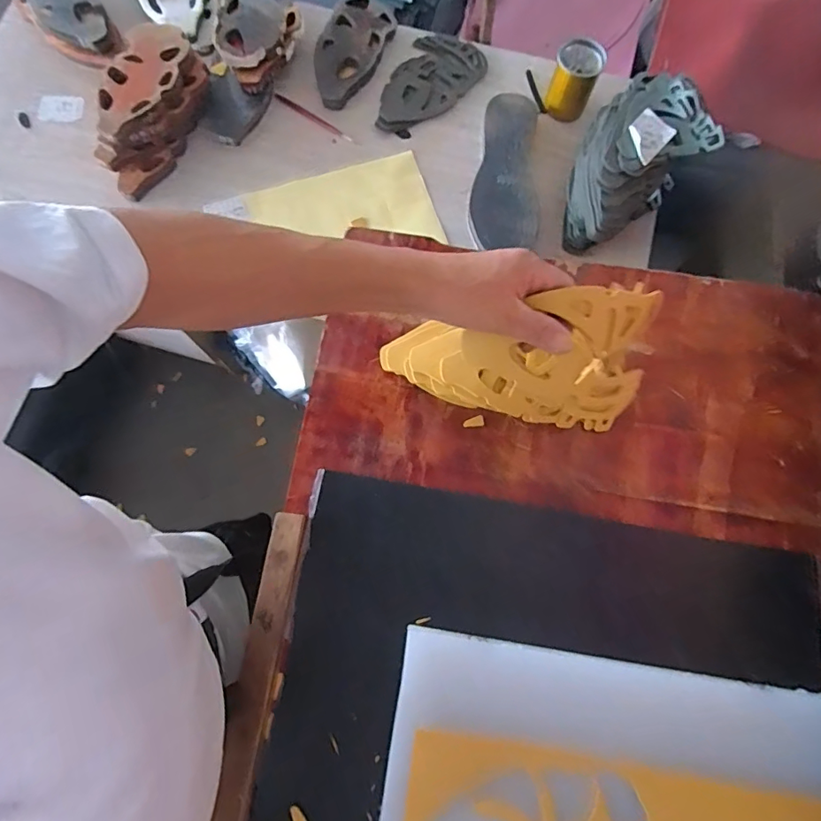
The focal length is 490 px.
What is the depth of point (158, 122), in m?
0.729
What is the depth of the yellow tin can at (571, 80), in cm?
81.5
